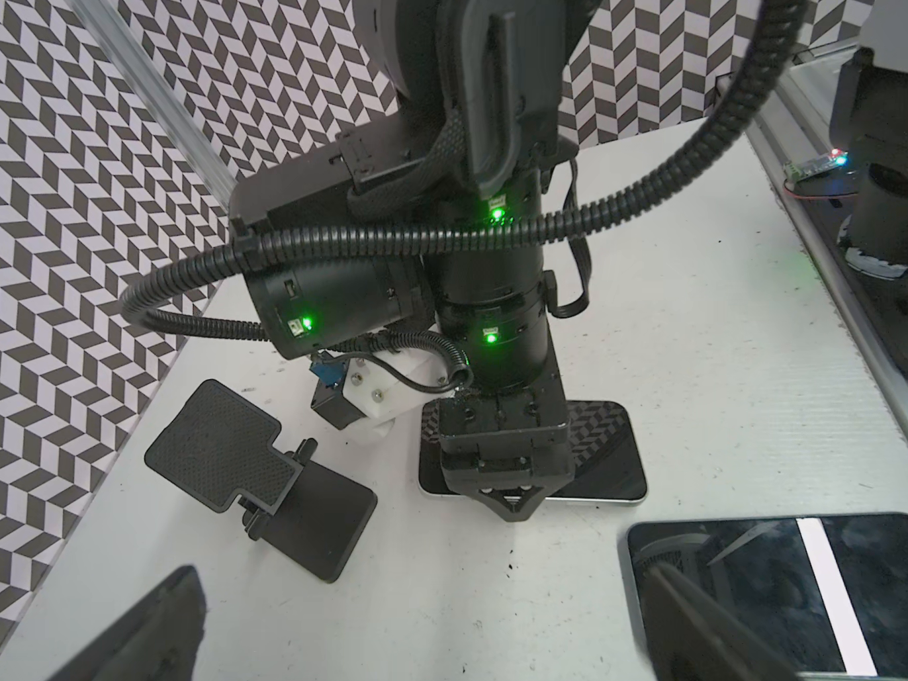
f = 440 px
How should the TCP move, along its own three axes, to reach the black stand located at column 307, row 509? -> Left by 0.080 m / down by 0.202 m / forward by 0.198 m.
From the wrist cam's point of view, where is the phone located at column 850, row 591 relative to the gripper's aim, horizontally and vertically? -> Right by 0.223 m / down by 0.124 m.
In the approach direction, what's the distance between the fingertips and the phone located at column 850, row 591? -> 0.079 m.
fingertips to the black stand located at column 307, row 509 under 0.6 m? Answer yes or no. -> Yes.
